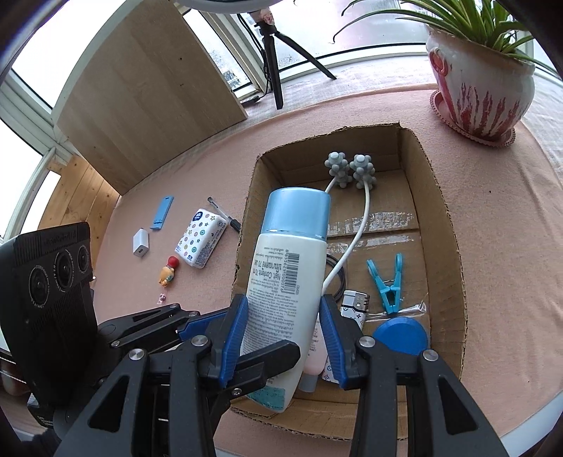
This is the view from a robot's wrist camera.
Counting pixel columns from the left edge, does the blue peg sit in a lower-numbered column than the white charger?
no
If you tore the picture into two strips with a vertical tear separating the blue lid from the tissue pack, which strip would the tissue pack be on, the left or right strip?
left
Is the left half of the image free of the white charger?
no
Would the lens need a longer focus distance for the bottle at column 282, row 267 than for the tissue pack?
no
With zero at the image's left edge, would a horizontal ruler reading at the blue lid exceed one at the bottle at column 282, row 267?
yes
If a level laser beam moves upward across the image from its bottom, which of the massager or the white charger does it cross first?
the white charger
